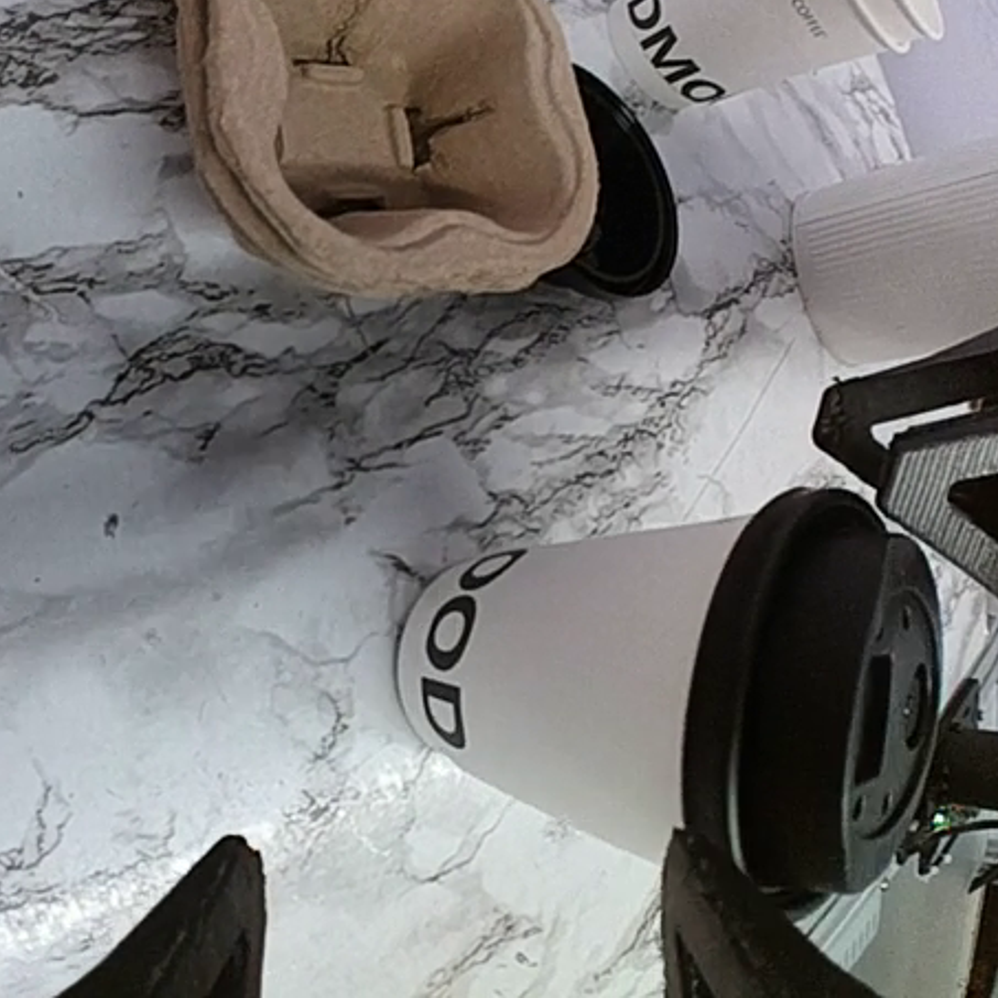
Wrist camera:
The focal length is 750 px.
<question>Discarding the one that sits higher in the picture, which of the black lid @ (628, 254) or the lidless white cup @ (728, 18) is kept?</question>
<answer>the black lid</answer>
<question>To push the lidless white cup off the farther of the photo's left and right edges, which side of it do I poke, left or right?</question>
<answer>right</answer>
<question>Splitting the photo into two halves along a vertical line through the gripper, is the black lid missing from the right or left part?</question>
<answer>left</answer>
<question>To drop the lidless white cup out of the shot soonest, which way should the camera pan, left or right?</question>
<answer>left</answer>
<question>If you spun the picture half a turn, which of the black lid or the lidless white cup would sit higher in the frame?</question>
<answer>the black lid</answer>
